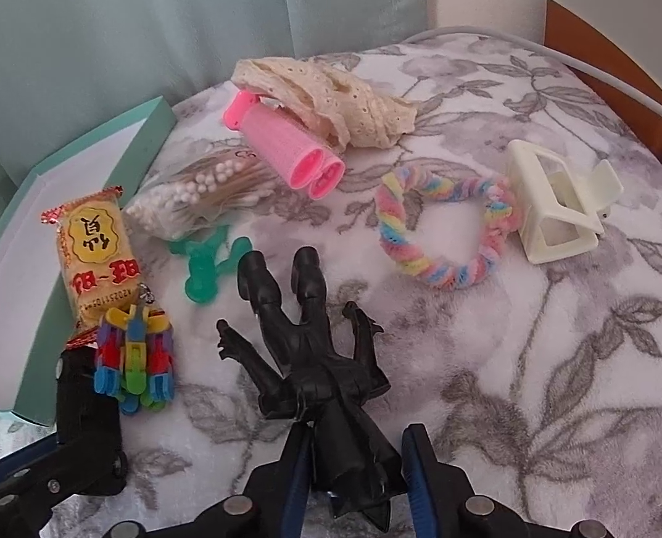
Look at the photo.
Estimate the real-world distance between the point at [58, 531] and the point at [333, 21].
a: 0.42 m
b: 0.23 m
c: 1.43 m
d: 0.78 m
a: 0.42 m
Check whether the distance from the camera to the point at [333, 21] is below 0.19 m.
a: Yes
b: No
b: No
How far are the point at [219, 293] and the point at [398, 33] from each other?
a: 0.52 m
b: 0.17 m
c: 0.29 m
c: 0.29 m
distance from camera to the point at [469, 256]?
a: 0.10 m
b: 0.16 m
b: 0.16 m
